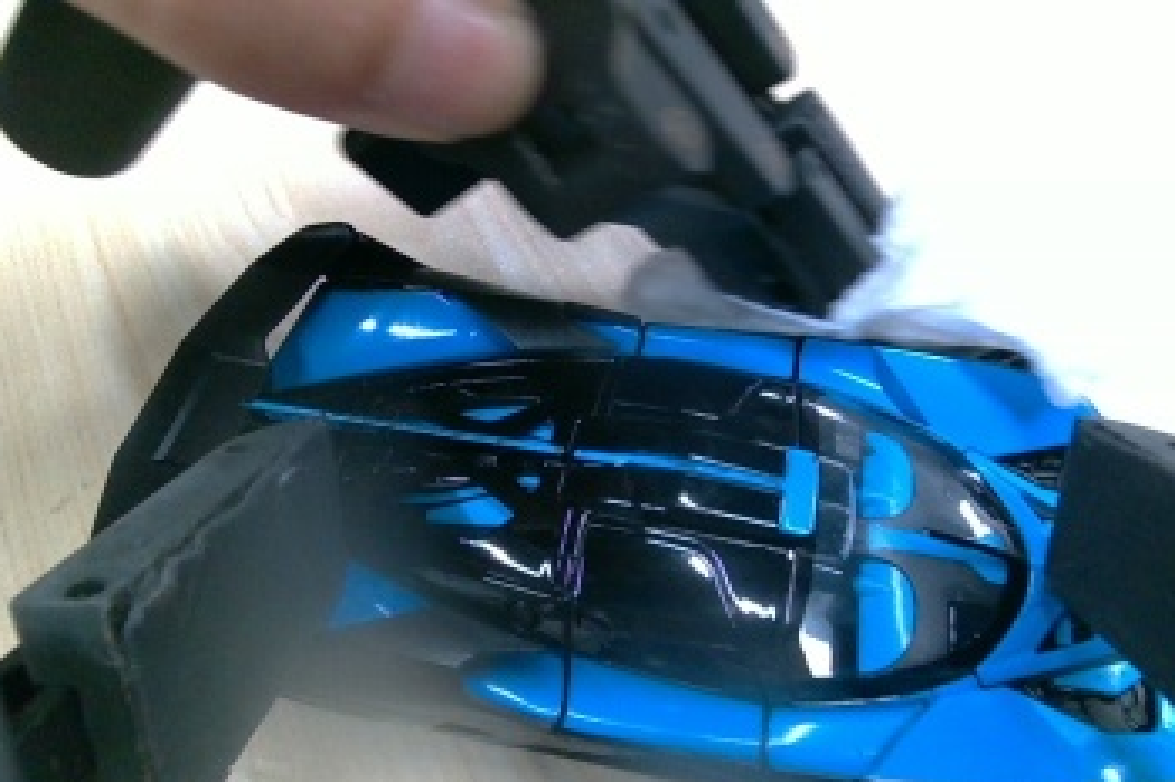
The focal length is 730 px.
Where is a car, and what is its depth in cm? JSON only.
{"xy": [689, 528], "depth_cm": 8.8}
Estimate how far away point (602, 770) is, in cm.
10.5
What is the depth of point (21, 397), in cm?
14.3
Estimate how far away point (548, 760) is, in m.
0.11
